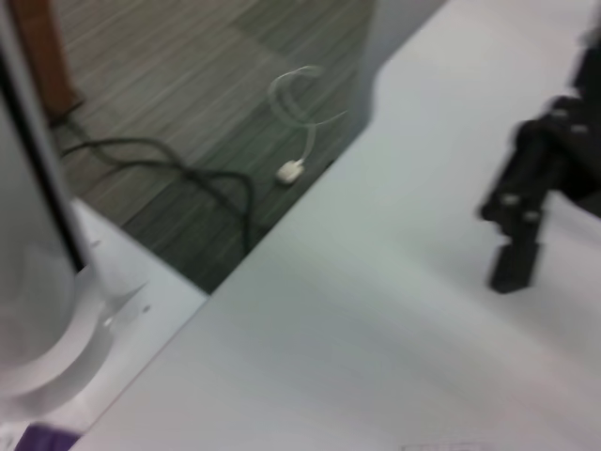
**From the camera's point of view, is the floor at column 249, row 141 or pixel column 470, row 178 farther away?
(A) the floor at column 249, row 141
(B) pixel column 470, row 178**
(A)

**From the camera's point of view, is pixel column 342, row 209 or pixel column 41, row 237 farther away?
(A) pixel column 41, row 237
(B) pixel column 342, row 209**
(A)

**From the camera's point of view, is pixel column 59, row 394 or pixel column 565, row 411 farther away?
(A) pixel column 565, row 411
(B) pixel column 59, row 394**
(B)

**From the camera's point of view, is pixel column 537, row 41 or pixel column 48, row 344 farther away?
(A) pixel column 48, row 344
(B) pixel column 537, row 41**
(A)

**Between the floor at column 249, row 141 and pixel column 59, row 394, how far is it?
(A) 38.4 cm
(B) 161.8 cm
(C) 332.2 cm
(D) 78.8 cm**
(D)

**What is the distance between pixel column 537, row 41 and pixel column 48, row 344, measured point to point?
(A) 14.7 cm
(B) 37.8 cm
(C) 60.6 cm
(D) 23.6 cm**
(C)

